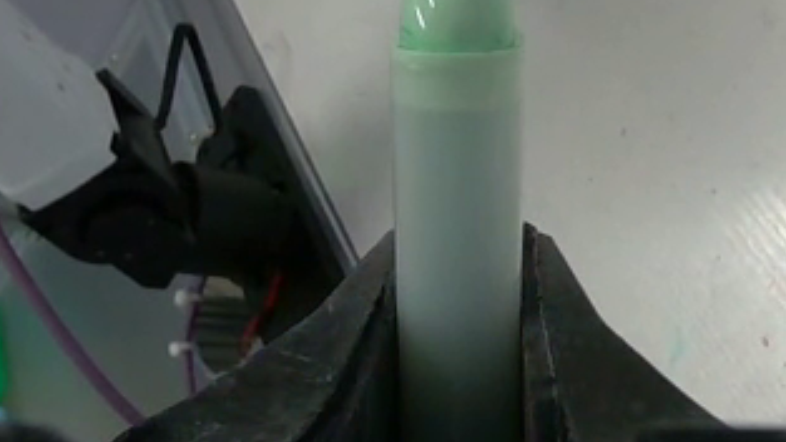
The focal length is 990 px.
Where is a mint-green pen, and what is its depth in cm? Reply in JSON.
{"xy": [460, 48], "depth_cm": 10.0}
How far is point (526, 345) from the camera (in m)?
0.101
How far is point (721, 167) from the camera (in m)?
0.388
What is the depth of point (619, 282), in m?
0.413
